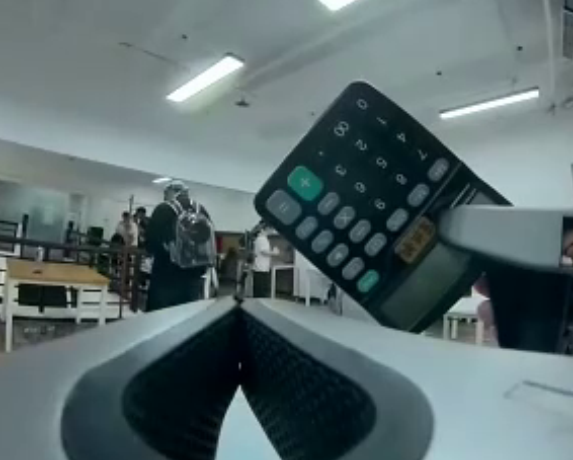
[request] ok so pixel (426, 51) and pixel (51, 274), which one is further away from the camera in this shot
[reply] pixel (426, 51)
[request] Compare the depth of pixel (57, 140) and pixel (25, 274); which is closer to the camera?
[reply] pixel (25, 274)
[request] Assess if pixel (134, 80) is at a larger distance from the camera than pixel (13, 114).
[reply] yep
